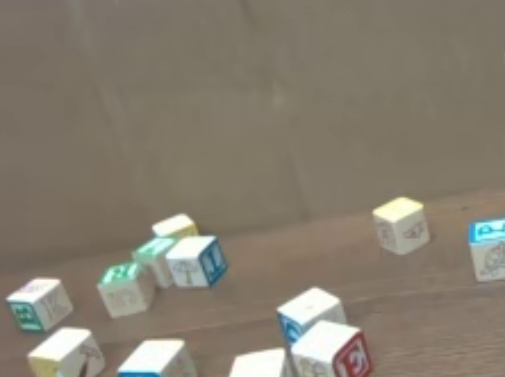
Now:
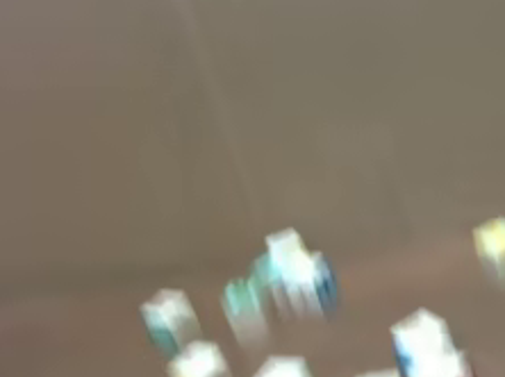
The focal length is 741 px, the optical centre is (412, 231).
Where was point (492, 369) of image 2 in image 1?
[383, 337]
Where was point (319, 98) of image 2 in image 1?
[208, 65]
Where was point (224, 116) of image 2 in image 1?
[103, 85]
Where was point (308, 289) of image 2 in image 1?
[195, 272]
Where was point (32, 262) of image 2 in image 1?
out of view
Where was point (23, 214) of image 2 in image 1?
out of view
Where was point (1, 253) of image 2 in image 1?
out of view
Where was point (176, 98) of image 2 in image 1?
[50, 64]
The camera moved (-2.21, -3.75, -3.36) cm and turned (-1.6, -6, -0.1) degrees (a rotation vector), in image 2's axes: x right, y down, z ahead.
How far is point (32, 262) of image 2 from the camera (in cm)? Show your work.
In image 1: out of view, so can't triangulate
Estimated depth ≈ 80.4 cm
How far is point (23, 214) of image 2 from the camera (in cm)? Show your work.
In image 1: out of view, so can't triangulate
Estimated depth ≈ 77.4 cm
